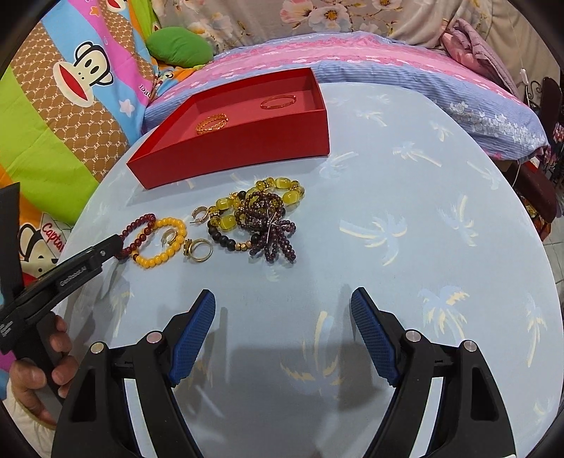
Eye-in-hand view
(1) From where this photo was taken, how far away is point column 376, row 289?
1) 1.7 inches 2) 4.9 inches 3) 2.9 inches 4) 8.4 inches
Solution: 2
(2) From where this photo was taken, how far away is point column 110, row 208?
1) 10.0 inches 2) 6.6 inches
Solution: 1
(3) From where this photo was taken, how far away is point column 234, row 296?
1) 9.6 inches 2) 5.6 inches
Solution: 2
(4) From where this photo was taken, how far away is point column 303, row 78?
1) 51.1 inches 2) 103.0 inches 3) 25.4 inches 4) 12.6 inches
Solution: 4
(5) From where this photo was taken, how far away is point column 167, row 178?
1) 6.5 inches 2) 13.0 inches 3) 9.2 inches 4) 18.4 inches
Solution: 3
